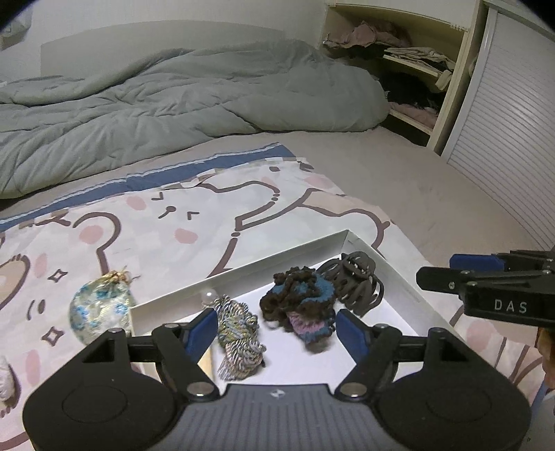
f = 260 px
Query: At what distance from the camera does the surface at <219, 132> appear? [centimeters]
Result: Approximately 67.7 cm
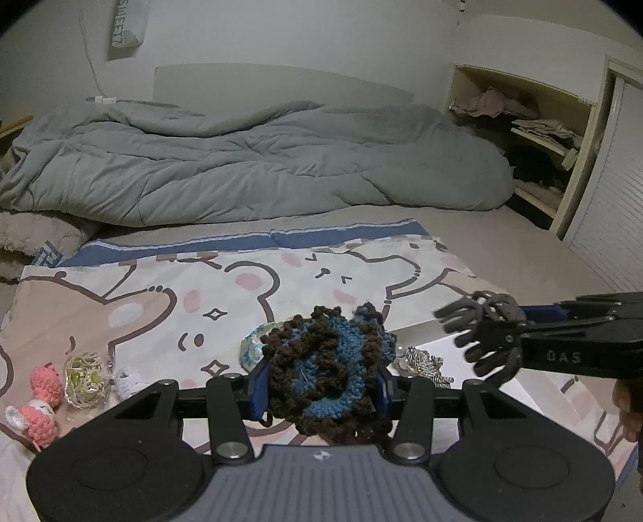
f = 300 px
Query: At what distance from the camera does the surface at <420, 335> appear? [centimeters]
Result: Approximately 43.9 cm
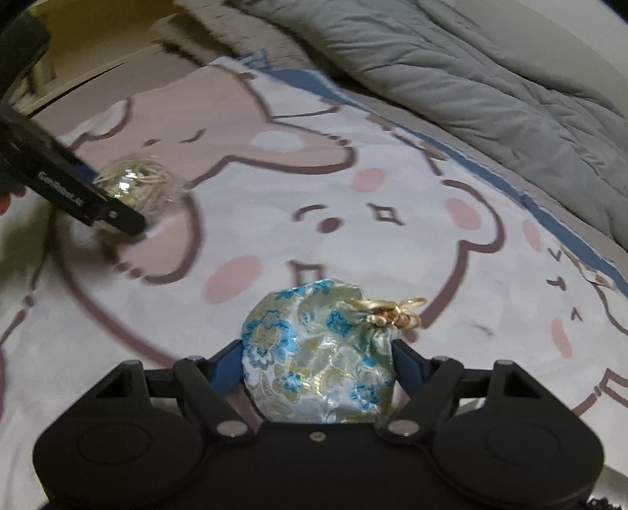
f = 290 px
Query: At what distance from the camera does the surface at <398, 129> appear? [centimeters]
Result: Approximately 34.8 cm
